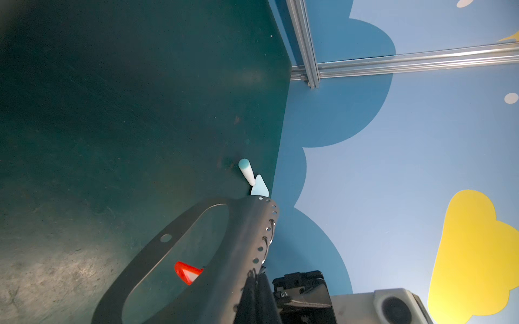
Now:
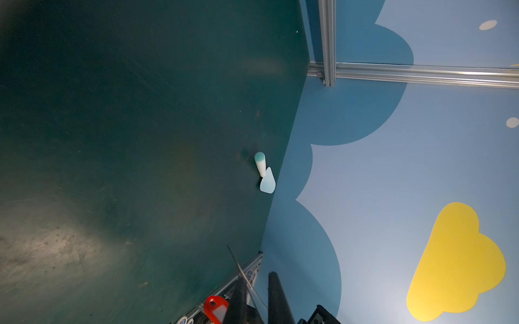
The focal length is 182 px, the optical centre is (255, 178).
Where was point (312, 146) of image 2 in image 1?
[304, 149]
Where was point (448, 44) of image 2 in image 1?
[428, 28]
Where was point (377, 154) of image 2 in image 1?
[372, 149]
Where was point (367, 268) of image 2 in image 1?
[378, 273]
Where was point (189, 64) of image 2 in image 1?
[142, 69]
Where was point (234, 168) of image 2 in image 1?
[216, 178]
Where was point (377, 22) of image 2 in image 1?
[351, 15]
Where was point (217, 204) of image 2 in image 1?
[199, 219]
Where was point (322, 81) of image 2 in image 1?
[306, 84]
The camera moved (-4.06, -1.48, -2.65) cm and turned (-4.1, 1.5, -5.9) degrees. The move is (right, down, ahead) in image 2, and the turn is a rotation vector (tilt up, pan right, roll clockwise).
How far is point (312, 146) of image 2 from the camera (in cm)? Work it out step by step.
Same point in image 1: (304, 149)
Lens distortion: small
With the camera's turn undone = (304, 149) rotated by (4.1, -1.5, 5.9) degrees = (303, 141)
Disparity in x = 303 − 312 = -9 px, too small to triangulate
Estimated depth ≈ 69.5 cm
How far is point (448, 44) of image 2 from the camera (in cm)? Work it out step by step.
Same point in image 1: (428, 28)
Lens distortion: small, but non-square pixels can throw off triangulation
Estimated depth ≈ 45.7 cm
